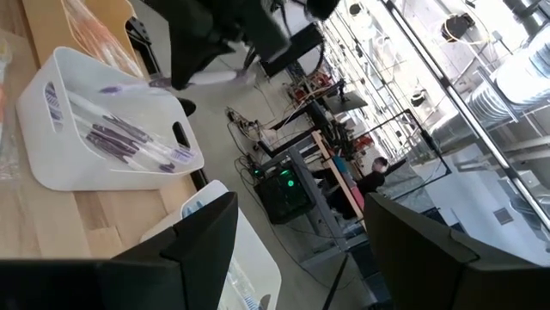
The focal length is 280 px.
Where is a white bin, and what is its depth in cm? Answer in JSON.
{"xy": [71, 167], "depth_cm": 27.4}
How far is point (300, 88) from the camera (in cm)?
454.9
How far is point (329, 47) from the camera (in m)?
4.492
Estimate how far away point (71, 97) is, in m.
0.317
